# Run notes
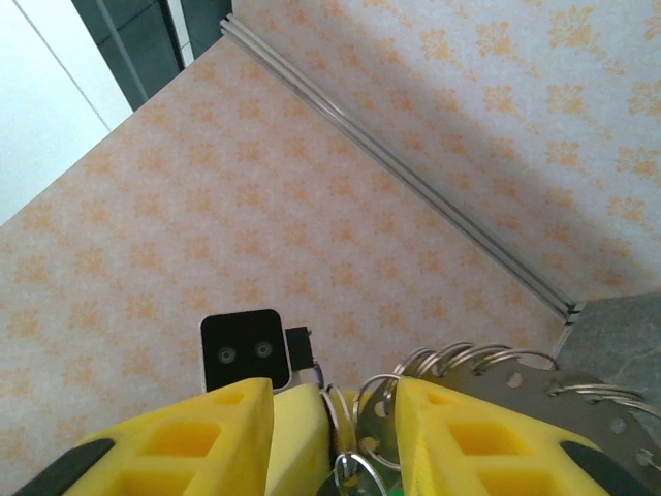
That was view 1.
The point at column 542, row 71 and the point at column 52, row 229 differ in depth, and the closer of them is the point at column 542, row 71.
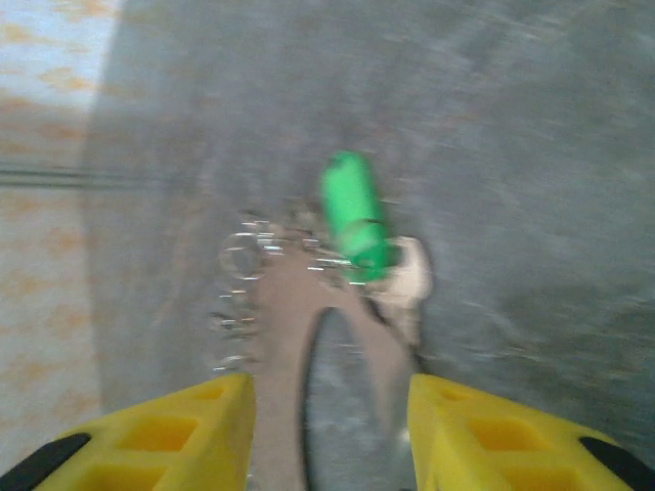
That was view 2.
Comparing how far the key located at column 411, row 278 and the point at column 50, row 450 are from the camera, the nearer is the point at column 50, row 450.
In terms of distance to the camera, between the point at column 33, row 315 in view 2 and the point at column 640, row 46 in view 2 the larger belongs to the point at column 33, row 315 in view 2.
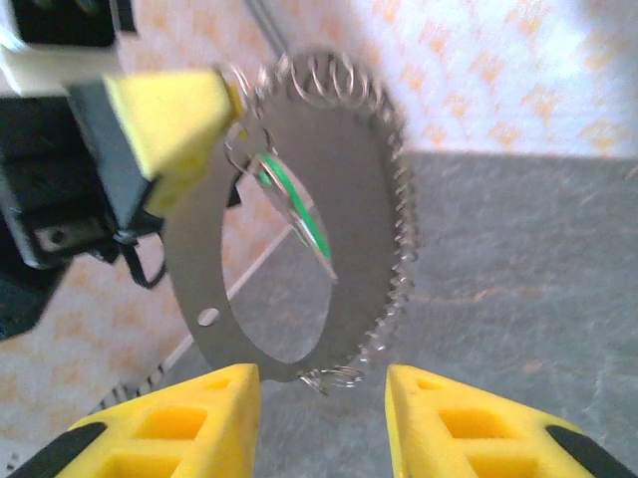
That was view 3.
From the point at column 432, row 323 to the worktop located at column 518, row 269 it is 13.3cm.
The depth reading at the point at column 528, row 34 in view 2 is 9.4cm.
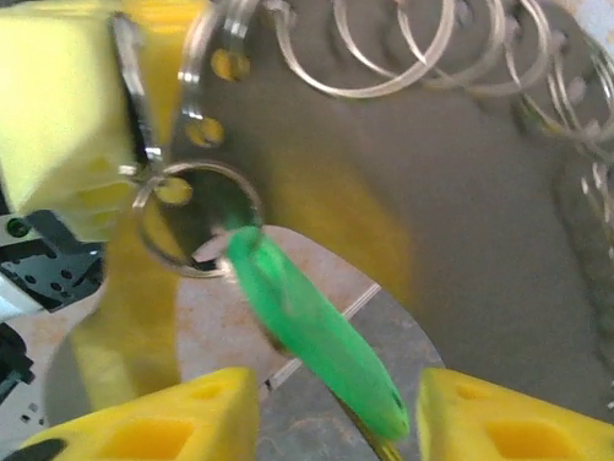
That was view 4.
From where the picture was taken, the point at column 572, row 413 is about 7.0cm away.
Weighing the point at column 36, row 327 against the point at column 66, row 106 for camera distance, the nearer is the point at column 66, row 106.
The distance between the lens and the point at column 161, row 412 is 7.5cm.
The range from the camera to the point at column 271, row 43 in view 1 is 84.7cm.
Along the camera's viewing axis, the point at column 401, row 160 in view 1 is 85.8cm out.
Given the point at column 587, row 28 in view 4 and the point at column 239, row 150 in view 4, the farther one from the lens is the point at column 587, row 28 in view 4.
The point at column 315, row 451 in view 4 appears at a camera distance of 62.6cm.
